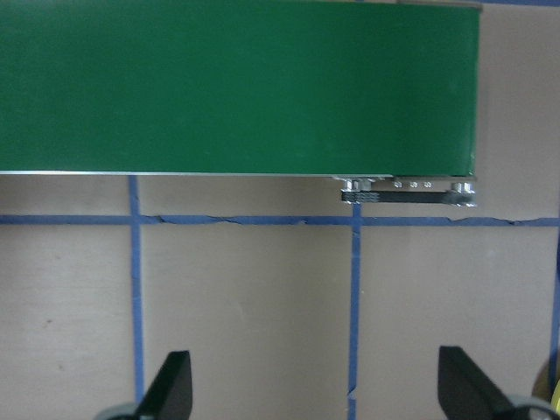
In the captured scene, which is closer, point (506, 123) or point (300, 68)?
point (300, 68)

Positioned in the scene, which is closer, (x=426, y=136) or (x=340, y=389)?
(x=426, y=136)

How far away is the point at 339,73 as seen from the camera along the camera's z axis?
0.36m

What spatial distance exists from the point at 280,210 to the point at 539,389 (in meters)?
0.38

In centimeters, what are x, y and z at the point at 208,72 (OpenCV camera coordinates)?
(-6.6, -12.0, 35.5)

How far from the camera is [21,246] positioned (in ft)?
1.41

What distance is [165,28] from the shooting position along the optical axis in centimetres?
34.8

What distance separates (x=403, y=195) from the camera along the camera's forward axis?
39.5cm

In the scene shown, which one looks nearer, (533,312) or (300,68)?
(300,68)

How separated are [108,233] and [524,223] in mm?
463

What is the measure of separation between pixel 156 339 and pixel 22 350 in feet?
0.48

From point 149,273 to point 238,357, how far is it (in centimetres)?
13.7

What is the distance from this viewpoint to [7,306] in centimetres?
43.5

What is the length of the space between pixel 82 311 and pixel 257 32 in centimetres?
34.2

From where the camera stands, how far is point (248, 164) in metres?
0.36

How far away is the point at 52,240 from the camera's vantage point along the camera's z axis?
43.0cm

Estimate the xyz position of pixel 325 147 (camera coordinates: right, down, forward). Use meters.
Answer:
(0.038, -0.056, 0.367)

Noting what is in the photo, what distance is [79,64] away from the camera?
1.140ft

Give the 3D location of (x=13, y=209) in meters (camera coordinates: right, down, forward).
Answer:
(-0.284, 0.000, 0.425)

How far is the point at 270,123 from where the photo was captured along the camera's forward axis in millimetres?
363

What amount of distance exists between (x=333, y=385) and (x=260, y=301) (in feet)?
0.43
